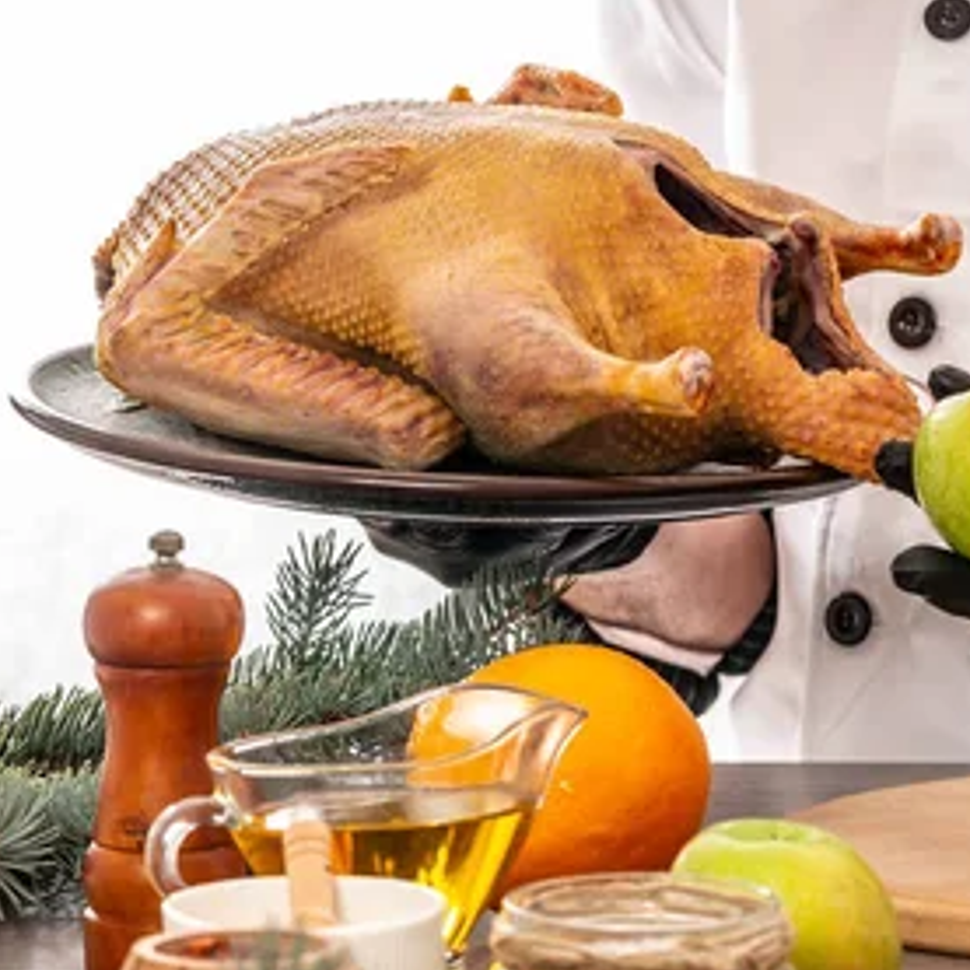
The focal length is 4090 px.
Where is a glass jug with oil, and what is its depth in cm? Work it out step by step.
Position in the image: (393, 800)
Endpoints: (152, 824), (548, 782)
Apparent span = √((548 − 152)² + (824 − 782)²) = 398 px
Real span ≈ 12.8 cm
Depth = focal length × real span / apparent span = 4090 × 12.8 / 398 = 131.5 cm
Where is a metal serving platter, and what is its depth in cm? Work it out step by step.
Position in the image: (376, 488)
Endpoints: (12, 404), (838, 488)
Apparent span = √((838 − 12)² + (488 − 404)²) = 830 px
Real span ≈ 29.0 cm
Depth = focal length × real span / apparent span = 4090 × 29.0 / 830 = 142.9 cm
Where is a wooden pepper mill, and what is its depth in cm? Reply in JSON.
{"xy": [152, 737], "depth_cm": 140.4}
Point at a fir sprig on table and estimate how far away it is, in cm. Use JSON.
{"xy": [64, 723], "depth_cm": 164.0}
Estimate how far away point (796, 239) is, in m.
1.643
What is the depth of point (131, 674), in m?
1.397
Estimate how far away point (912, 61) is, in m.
1.961
